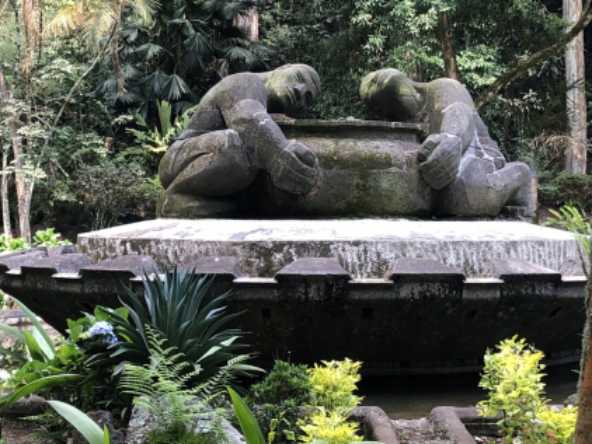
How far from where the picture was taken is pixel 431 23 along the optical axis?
1257 cm

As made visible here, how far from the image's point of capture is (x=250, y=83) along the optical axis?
17.4 ft

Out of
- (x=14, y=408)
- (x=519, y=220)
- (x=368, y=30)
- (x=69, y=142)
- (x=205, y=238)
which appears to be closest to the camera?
(x=14, y=408)

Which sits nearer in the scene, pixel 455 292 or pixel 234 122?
pixel 455 292

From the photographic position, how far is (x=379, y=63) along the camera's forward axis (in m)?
13.7

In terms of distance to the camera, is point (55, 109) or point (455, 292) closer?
point (455, 292)

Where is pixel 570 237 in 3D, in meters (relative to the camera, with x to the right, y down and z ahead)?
(1.68, 0.09, 4.63)

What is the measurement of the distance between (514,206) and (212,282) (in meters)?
2.72

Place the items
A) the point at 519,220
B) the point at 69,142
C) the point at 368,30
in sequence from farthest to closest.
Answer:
the point at 69,142 → the point at 368,30 → the point at 519,220

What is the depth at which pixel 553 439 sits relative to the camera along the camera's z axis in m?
2.48

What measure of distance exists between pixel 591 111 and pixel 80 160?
549 inches

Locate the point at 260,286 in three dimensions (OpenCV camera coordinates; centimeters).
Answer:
(-18, 33, 392)

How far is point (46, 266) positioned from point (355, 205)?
198 cm

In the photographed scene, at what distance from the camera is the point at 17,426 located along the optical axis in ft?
11.1

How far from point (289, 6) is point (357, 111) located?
5839 millimetres

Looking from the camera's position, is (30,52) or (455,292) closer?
(455,292)

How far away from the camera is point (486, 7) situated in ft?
43.9

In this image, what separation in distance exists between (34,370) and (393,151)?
2671 millimetres

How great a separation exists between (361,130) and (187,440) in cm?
312

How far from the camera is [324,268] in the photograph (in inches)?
154

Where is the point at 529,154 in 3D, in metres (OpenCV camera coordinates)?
(5.33, -1.54, 17.16)

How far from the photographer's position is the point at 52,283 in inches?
168

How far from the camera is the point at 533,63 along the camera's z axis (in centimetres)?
1363
